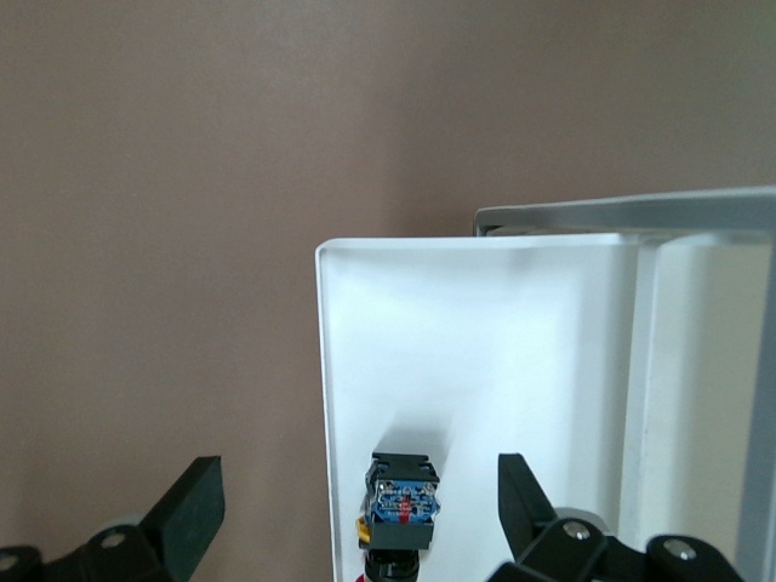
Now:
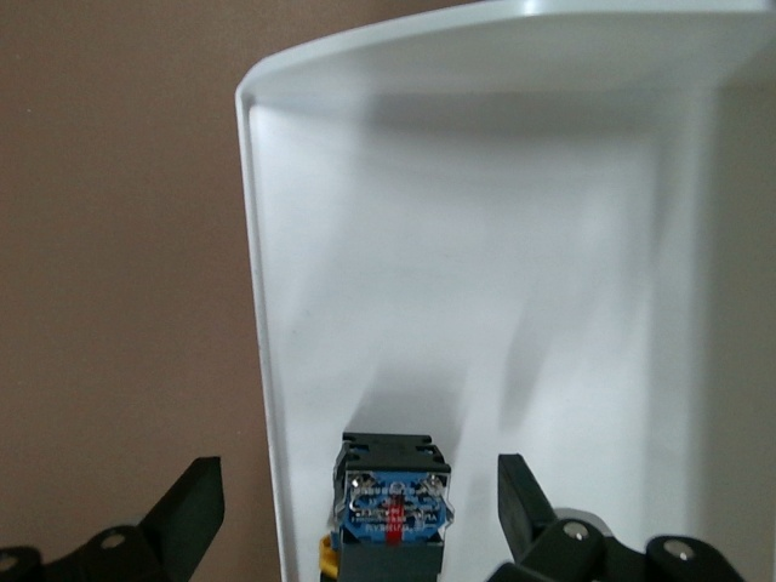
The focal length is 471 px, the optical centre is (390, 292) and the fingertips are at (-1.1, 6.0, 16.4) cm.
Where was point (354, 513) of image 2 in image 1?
[381, 504]
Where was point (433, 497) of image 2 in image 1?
[428, 496]
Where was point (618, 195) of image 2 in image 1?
[557, 306]
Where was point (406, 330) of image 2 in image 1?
[416, 389]
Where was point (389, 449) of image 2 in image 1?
[402, 465]
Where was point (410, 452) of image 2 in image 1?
[415, 468]
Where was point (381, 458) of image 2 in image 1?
[397, 472]
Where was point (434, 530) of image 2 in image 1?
[428, 516]
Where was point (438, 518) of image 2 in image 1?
[431, 509]
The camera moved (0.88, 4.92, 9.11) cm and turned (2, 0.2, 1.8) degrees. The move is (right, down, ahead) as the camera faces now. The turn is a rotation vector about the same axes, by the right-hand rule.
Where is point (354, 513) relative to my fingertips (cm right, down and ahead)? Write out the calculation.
In image 1: (381, 504)
Lens distortion: small
With the camera's turn undone = (381, 504) rotated by (-2, -0.2, -1.8) degrees = (386, 524)
Disparity in x = 386 − 354 = 32 px
Pixels from centre = 386 − 390 = -4 px
Depth = (focal length × move right − pixels from centre × move ahead) / disparity = (471 × 0.88 − (-4) × 9.11) / 32 = (414.48 − (-36.44)) / 32 = 450.92 / 32 = 14.1 cm
Right of the camera = (x − centre x) × depth / focal length = (354 − 390) × 14.1 / 471 = -1.1 cm
Down from the camera = (y − centre y) × depth / focal length = (513 − 292) × 14.1 / 471 = 6.6 cm
Offset = (right, down, depth) − fingertips = (-1.1, 6.6, 14.1) − (-1.1, 6.0, 16.4) = (0.0, 0.6, -2.3) cm
Would closing now pinch that exact spot? yes
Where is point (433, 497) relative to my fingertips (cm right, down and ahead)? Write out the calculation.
In image 1: (428, 496)
Lens distortion: small, but the parallax is too slight for a reliable depth
Depth ≈ 14.5 cm
Right of the camera = (x − centre x) × depth / focal length = (433 − 390) × 14.5 / 471 = 1.3 cm
Down from the camera = (y − centre y) × depth / focal length = (497 − 292) × 14.5 / 471 = 6.3 cm
Offset = (right, down, depth) − fingertips = (1.3, 6.3, 14.5) − (-1.1, 6.0, 16.4) = (2.4, 0.3, -1.9) cm
Would closing now pinch that exact spot? maybe
